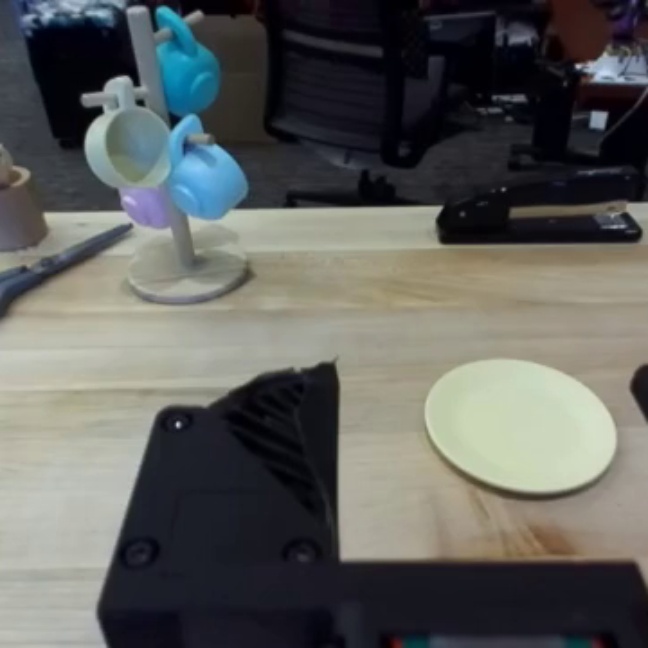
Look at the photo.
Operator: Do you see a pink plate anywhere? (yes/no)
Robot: no
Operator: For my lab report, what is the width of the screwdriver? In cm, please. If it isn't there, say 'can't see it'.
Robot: can't see it
